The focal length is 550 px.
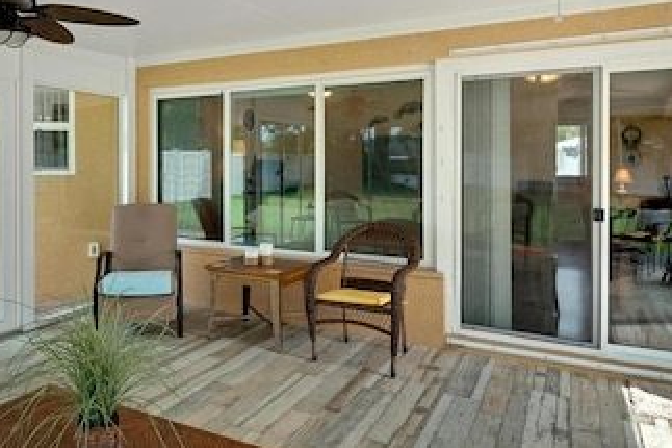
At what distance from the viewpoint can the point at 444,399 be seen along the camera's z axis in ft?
11.4

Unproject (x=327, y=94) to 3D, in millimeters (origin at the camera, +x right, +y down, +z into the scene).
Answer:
(-101, -1136, 4684)

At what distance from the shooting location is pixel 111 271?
4421mm

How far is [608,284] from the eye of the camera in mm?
4019

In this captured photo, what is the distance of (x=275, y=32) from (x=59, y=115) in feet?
6.89

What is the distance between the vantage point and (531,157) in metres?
4.14

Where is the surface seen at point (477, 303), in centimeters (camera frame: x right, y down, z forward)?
(101, 56, 439)

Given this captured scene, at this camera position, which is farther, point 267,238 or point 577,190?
point 267,238

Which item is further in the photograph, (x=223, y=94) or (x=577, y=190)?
(x=223, y=94)

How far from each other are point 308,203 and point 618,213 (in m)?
2.30

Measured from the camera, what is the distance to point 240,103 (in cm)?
504

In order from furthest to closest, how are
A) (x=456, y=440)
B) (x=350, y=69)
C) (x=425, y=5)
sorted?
1. (x=350, y=69)
2. (x=425, y=5)
3. (x=456, y=440)

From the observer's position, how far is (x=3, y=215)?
13.3ft

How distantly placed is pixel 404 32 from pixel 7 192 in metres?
3.41

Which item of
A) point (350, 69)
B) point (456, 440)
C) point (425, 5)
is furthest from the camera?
point (350, 69)

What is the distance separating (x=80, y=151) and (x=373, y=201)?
277 centimetres

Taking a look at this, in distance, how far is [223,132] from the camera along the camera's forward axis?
16.8ft

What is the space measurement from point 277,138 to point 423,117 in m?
1.36

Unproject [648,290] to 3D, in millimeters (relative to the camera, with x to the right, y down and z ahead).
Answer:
(2024, 404, 4065)

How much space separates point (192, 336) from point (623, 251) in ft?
10.3

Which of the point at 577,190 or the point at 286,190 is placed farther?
the point at 286,190

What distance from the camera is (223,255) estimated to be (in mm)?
5053

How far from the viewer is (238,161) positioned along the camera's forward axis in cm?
514
